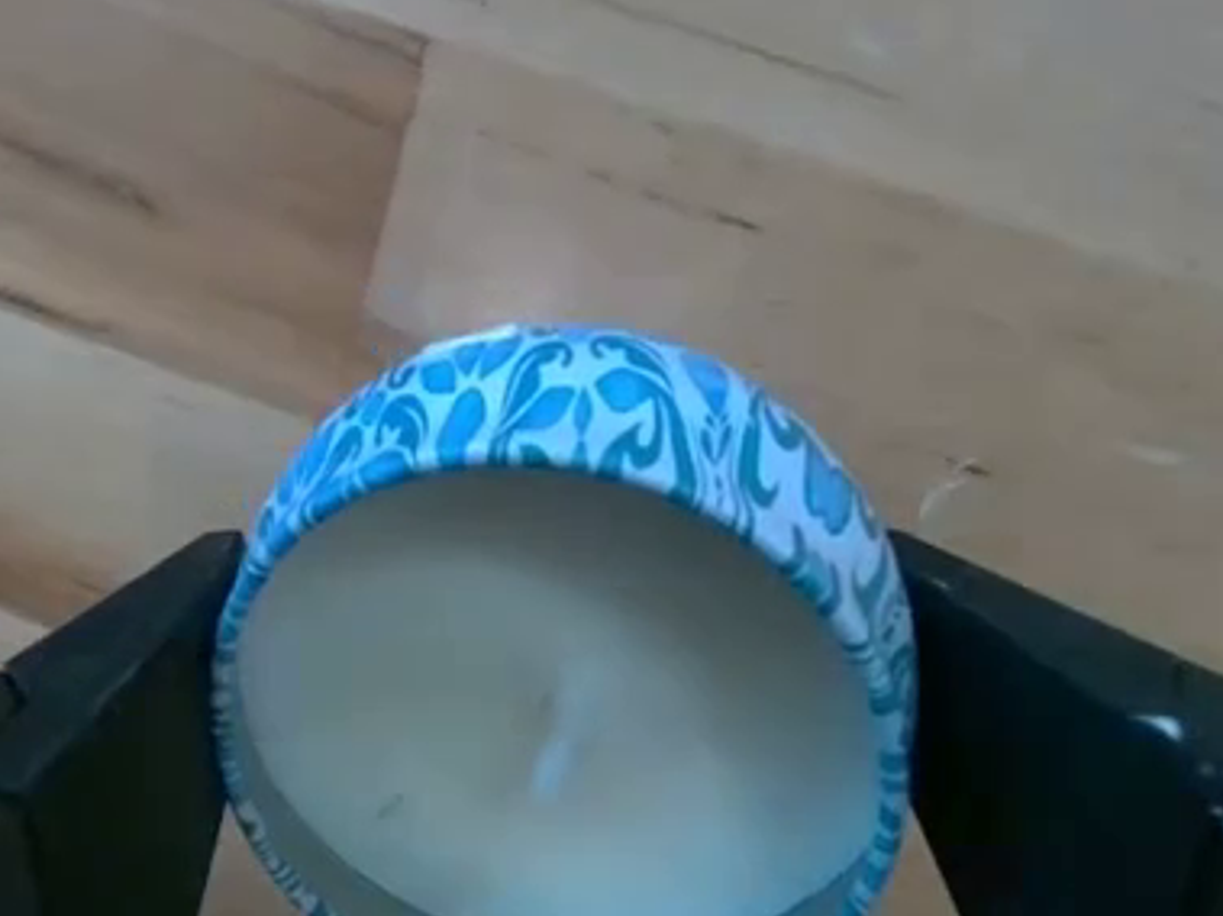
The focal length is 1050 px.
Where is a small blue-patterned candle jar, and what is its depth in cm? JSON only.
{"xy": [566, 698], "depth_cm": 9.2}
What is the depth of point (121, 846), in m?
0.071
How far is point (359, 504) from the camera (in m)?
0.084
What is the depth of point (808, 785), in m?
0.087
